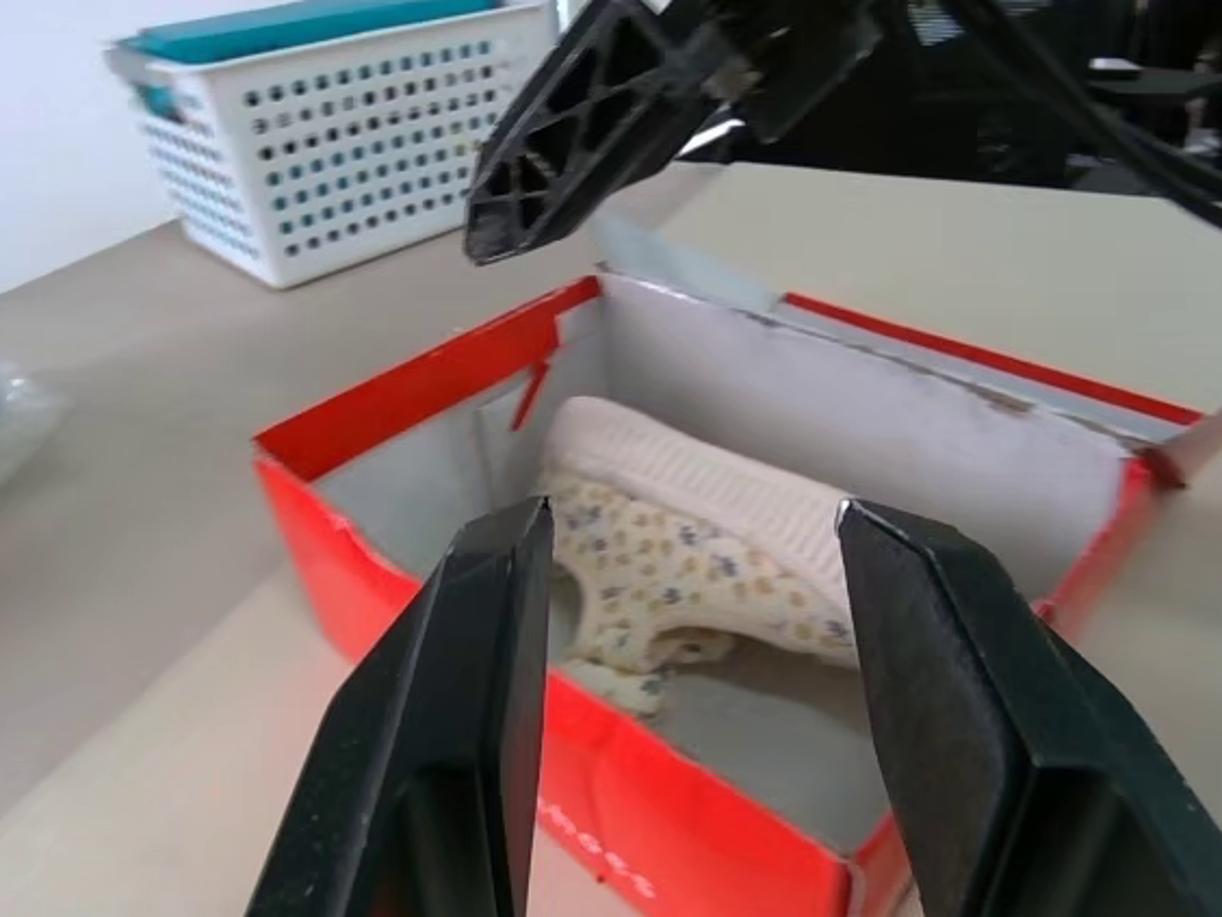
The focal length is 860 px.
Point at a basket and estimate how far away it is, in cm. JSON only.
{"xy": [310, 159], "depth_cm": 46.5}
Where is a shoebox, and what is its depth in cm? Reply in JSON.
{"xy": [729, 809], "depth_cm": 13.9}
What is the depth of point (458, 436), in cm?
27.2
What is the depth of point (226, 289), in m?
0.504
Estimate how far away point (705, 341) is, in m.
0.286
